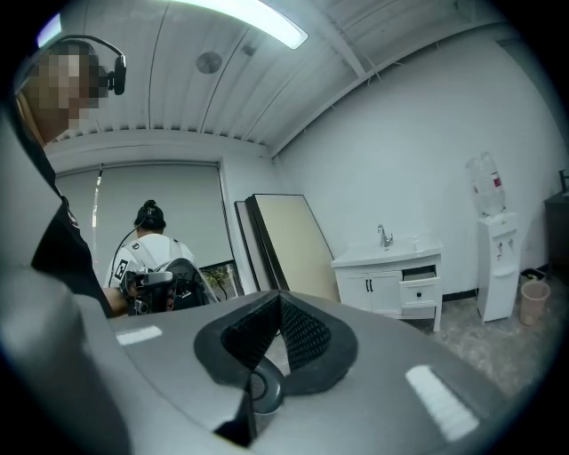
<question>If I'm looking through this camera, how far away is the spot at pixel (386, 163) (cm)? Round it. Spell it out.</question>
<answer>One hundred twenty-three centimetres.</answer>
<question>How much farther off is the spot at pixel (284, 140) than the spot at pixel (268, 267) (cm)? Round it. Spell it out.</question>
<answer>Fifty-one centimetres.</answer>
<question>Calculate the distance from the spot at pixel (386, 163) to the spot at pixel (249, 171). Give it in cm. Round it. Spell it out.</question>
<answer>One hundred ninety-eight centimetres.</answer>
<question>Of the spot at pixel (249, 171) and the spot at pixel (253, 265), is the latter farther from the camera? Answer yes or no.</question>
<answer>No.</answer>
